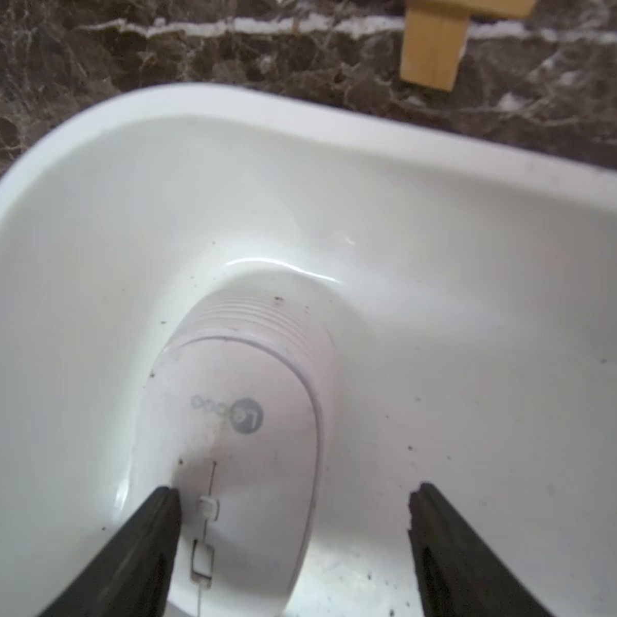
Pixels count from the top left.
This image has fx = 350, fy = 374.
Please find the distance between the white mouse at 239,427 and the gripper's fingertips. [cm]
2.5 cm

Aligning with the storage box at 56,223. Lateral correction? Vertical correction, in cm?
left 5.5 cm / up 6.9 cm

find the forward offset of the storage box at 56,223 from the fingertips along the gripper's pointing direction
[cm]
1.7 cm

